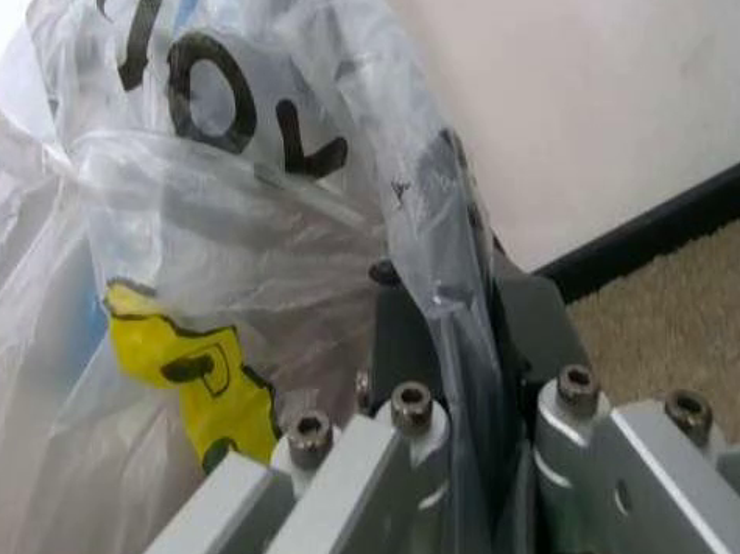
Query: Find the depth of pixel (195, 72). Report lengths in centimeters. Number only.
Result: 13.5
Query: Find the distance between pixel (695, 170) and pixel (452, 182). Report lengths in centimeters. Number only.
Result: 46.1
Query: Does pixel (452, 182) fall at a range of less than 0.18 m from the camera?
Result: yes
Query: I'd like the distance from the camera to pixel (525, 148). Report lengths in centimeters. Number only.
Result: 44.6
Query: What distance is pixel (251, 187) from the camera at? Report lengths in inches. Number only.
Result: 5.6
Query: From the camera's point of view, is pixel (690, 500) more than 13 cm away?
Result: no
